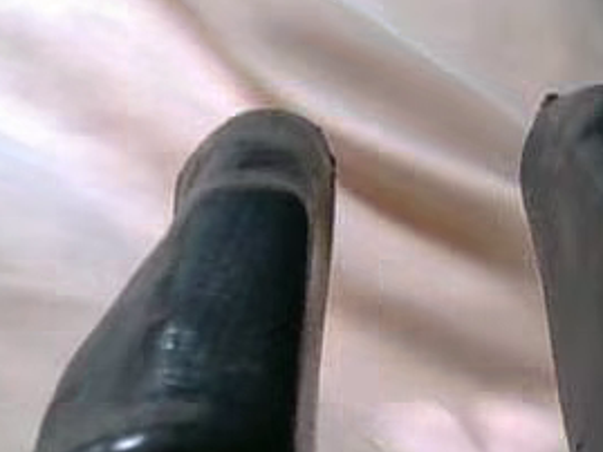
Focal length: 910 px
The actual distance between pixel [424, 419] and pixel [492, 27] is close to 4.7 in.
Between pixel [270, 242] and pixel [492, 27], the lens is nearest to pixel [270, 242].
The image puts pixel [216, 204] at a depth of 2.8 in.
